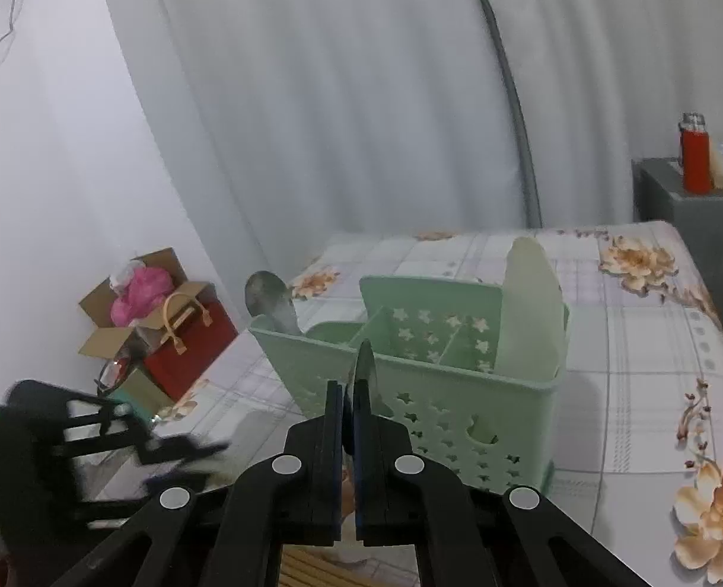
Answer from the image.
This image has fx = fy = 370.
i need the depth for point [185, 196] -> ~108.1 centimetres
From the camera's point of view, which is nearer: point [452, 3] or point [264, 364]? -> point [264, 364]
Camera distance of point [259, 172]? -> ~115.9 centimetres
